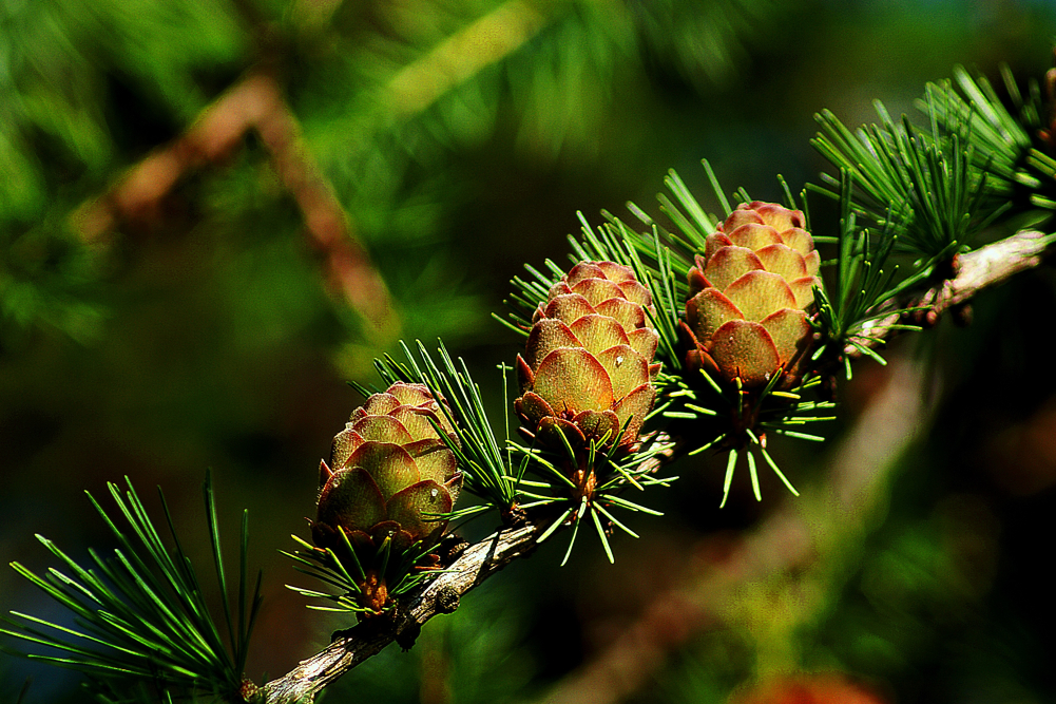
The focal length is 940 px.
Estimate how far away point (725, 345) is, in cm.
15.3
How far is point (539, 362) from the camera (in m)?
0.145
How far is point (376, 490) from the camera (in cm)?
13.8
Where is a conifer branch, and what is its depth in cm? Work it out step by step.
Location: (528, 535)
Edge pixels: (268, 700), (1047, 238)
Span in the image = sqrt((1047 - 268)^2 + (700 - 238)^2) = 906 px
Physical span: about 13.6 cm
Depth = focal length * physical span / span in the image = 940 * 13.6 / 906 = 14.1 cm
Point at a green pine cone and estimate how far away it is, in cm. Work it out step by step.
Location: (588, 359)
Edge pixels: (572, 443), (610, 263)
Span in the image = sqrt((610 - 572)^2 + (443 - 263)^2) = 184 px
Physical span: about 2.8 cm
Depth = focal length * physical span / span in the image = 940 * 2.8 / 184 = 14.3 cm
